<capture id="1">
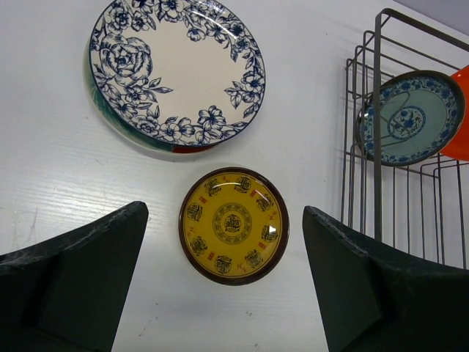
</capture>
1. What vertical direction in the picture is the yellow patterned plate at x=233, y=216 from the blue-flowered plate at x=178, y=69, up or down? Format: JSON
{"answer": "down"}
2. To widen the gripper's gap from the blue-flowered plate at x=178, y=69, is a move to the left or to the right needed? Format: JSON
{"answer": "right"}
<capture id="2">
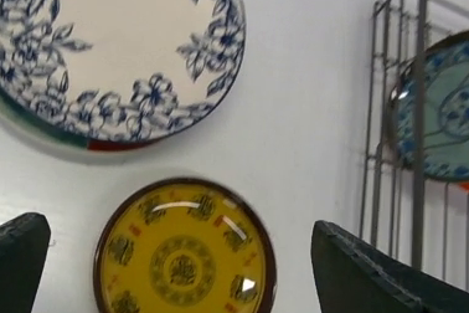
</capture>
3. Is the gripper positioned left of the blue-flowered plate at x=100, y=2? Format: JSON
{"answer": false}
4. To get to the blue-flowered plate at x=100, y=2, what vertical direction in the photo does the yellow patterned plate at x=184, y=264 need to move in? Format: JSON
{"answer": "up"}
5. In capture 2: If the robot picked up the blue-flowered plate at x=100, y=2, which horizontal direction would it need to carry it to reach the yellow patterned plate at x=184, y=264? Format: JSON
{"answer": "right"}
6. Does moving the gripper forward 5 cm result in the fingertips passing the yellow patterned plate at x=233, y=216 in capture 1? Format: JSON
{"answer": false}
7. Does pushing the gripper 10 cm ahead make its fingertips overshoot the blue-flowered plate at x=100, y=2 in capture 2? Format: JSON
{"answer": false}
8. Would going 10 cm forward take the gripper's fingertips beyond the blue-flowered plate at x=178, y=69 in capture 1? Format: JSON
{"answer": false}
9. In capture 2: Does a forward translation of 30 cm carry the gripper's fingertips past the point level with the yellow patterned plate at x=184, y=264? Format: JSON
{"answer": true}
